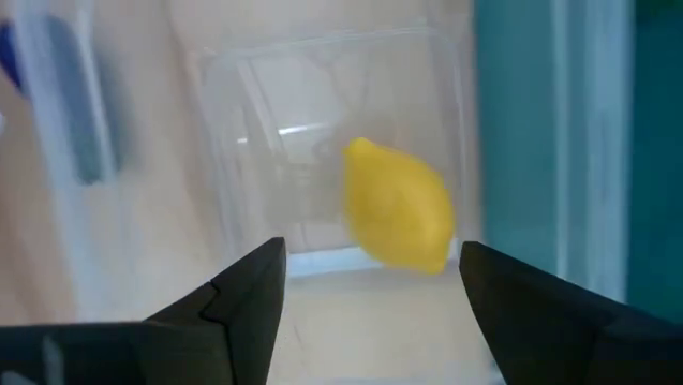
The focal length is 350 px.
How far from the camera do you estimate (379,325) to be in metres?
0.184

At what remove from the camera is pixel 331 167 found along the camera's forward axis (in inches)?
6.79

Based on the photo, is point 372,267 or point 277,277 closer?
point 277,277

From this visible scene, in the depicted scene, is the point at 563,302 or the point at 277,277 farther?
the point at 277,277

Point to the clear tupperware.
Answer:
(266, 97)

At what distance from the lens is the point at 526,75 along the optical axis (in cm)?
15.8

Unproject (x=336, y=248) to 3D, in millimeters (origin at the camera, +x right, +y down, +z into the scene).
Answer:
(-3, 28, 179)

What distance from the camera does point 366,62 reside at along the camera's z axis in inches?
6.46

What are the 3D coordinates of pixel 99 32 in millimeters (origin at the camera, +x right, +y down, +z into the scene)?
(-120, -79, 171)

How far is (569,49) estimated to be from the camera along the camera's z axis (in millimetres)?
155

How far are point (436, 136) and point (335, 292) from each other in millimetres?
94

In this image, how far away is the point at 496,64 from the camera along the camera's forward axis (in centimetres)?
15.9

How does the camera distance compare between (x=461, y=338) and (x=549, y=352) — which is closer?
(x=549, y=352)

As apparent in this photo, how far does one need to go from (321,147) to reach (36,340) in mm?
143

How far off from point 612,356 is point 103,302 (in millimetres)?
230

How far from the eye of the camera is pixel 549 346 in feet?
0.233

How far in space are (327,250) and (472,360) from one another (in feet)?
0.317

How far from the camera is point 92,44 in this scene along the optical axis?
0.566 feet
